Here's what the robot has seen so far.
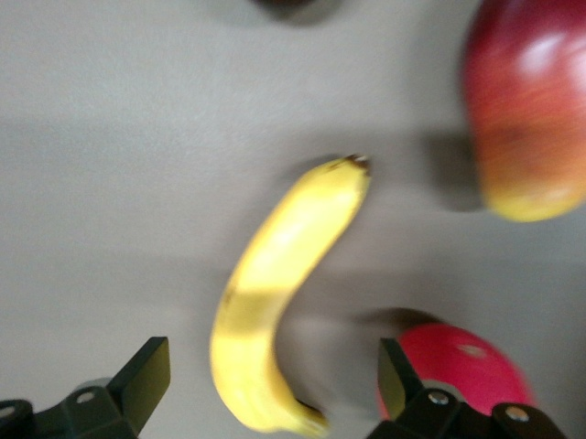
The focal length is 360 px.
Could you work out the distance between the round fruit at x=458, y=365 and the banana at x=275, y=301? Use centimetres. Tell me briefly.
That's roughly 10.0cm.

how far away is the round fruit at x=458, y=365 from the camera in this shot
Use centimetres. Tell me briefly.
17.8cm.

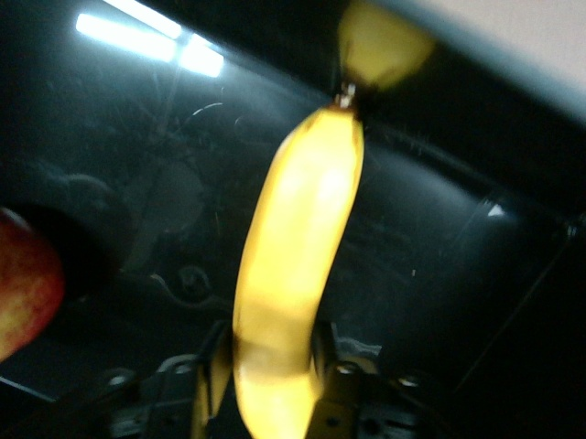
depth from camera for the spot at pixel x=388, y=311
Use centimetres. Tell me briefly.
The camera is 17.3cm from the spot at pixel x=388, y=311.

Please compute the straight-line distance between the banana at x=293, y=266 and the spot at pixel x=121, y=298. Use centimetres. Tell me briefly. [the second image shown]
approx 10.8cm

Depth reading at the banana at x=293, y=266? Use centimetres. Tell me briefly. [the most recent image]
About 12.4cm.

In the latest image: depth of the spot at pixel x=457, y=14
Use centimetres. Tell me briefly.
Close to 12.6cm.

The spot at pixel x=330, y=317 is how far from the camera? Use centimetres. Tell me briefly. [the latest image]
Roughly 17.6cm.

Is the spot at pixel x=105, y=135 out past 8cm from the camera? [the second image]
yes

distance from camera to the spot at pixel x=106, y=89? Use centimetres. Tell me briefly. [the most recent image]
Roughly 15.6cm from the viewpoint.

